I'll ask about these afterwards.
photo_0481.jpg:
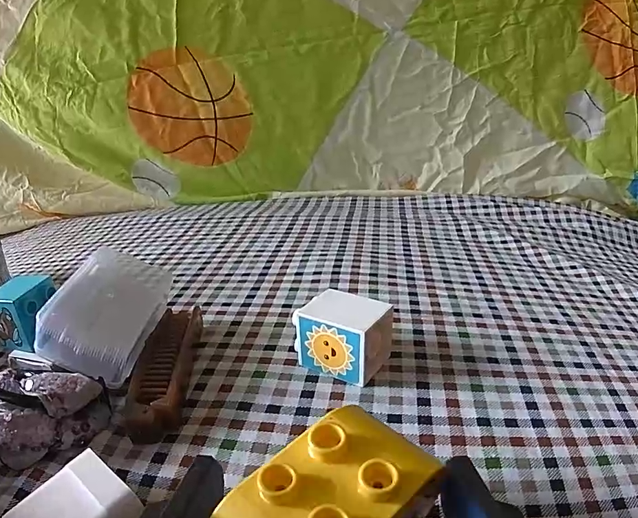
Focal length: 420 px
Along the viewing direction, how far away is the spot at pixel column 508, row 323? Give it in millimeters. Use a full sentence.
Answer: Relative to the camera, the spot at pixel column 508, row 323 sits at a depth of 245mm.
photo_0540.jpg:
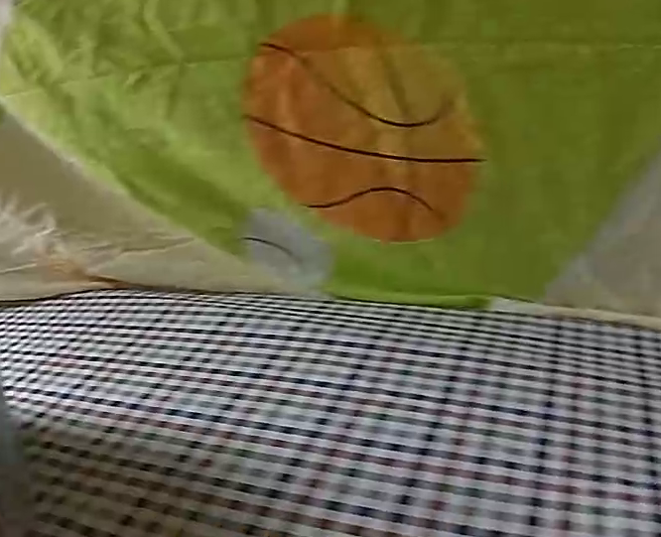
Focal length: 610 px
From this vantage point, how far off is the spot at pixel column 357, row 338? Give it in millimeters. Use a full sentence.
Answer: From the viewpoint of this photo, the spot at pixel column 357, row 338 is 391mm away.
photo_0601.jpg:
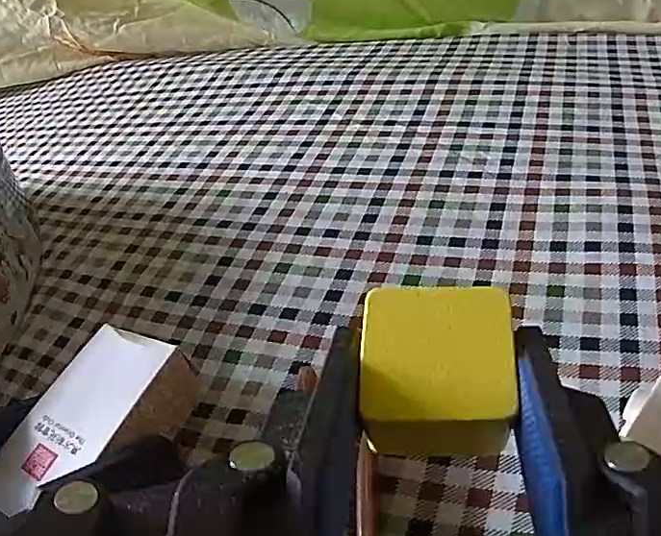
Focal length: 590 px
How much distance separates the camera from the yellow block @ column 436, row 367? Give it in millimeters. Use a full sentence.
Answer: The distance from the camera to the yellow block @ column 436, row 367 is 107mm.
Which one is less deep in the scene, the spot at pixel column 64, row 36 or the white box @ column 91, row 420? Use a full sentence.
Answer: Between the spot at pixel column 64, row 36 and the white box @ column 91, row 420, the one closer to the camera is the white box @ column 91, row 420.
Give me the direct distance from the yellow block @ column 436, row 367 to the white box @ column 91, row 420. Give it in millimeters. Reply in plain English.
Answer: Straight-line distance, the yellow block @ column 436, row 367 to the white box @ column 91, row 420: 112mm.
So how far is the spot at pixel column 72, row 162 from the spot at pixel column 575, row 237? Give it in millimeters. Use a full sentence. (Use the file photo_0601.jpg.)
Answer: The vector from the spot at pixel column 72, row 162 to the spot at pixel column 575, row 237 has a length of 314mm.
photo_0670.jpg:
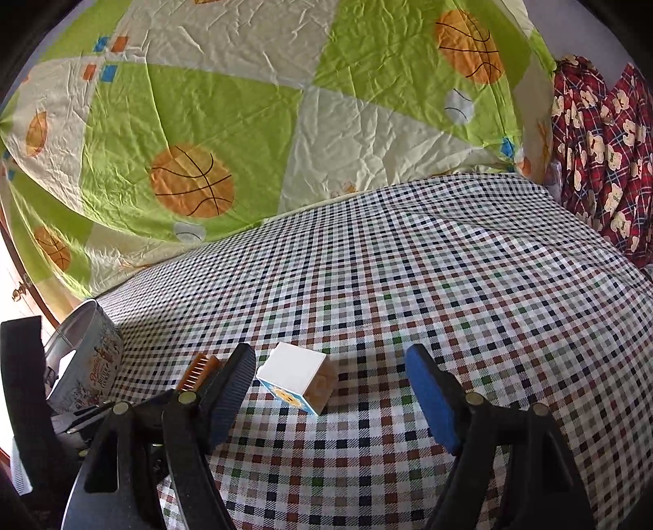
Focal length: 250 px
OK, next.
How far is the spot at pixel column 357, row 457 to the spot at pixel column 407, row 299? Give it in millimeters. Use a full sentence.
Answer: The spot at pixel column 407, row 299 lies at a distance from the spot at pixel column 357, row 457 of about 134mm.
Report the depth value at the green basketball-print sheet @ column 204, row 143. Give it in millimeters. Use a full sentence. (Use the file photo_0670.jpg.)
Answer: Looking through the camera, the green basketball-print sheet @ column 204, row 143 is about 326mm away.
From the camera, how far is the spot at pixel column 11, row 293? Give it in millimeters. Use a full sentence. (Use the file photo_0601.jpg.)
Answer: The spot at pixel column 11, row 293 has a depth from the camera of 248mm.
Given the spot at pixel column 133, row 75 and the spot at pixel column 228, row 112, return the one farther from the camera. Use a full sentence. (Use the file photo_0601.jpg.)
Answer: Of the spot at pixel column 133, row 75 and the spot at pixel column 228, row 112, the camera is farther from the spot at pixel column 133, row 75.
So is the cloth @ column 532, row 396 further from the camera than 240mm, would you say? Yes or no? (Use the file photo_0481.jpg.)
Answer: no
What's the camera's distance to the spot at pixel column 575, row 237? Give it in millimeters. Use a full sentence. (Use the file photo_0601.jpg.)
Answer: The distance between the lens and the spot at pixel column 575, row 237 is 221mm.
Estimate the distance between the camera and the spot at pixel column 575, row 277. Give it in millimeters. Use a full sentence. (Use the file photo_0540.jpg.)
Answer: In camera coordinates, the spot at pixel column 575, row 277 has a depth of 399mm.
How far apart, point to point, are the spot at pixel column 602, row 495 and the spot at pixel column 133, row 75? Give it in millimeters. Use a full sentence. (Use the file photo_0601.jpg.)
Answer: The estimated distance from the spot at pixel column 133, row 75 to the spot at pixel column 602, row 495 is 481mm.
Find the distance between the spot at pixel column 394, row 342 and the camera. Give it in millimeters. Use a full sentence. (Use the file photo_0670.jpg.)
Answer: Along the camera's viewing axis, the spot at pixel column 394, row 342 is 176mm out.
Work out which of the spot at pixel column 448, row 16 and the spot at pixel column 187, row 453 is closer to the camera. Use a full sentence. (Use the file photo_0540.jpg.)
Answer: Checking the spot at pixel column 448, row 16 against the spot at pixel column 187, row 453, the one with less depth is the spot at pixel column 187, row 453.
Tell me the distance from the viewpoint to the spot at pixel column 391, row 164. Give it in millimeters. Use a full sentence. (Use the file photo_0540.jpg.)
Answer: Relative to the camera, the spot at pixel column 391, row 164 sits at a depth of 397mm.
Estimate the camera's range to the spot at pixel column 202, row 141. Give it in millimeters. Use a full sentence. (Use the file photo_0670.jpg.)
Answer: From the lens, the spot at pixel column 202, row 141 is about 322mm away.
